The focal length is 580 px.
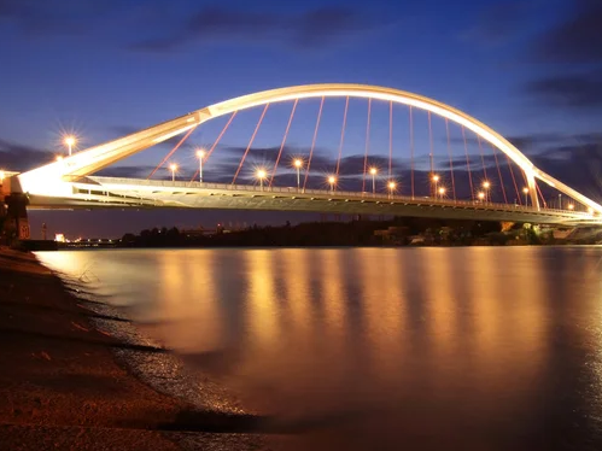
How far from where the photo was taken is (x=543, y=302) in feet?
55.7

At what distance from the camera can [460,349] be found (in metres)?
9.45

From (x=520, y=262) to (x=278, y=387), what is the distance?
39.2 metres

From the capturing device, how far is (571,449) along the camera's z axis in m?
4.74

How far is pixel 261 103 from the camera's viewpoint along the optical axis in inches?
2121

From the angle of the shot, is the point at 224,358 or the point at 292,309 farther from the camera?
the point at 292,309

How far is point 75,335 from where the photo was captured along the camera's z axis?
26.9ft

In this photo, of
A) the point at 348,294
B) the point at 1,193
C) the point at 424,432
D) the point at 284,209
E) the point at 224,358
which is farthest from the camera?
the point at 284,209

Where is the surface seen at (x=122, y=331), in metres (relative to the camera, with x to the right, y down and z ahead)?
(-3.19, 1.89, 10.51)

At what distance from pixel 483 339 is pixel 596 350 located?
191 centimetres

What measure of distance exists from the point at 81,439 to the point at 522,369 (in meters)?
6.03

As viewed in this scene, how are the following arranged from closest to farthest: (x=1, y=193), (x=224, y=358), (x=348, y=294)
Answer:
(x=224, y=358) → (x=348, y=294) → (x=1, y=193)

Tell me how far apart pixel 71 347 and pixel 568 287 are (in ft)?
65.2

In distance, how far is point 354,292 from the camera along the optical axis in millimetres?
20585

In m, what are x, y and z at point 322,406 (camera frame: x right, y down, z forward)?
(0.23, 1.91, 6.09)

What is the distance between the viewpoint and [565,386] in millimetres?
6838

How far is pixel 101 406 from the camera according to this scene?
4.71 meters

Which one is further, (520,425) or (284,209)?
(284,209)

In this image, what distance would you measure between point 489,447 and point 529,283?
20.6 m

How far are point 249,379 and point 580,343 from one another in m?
6.12

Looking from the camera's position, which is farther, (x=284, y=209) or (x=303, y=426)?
(x=284, y=209)

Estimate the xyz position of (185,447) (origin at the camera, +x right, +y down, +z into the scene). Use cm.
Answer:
(-81, 156, 412)

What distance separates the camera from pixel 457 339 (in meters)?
10.4
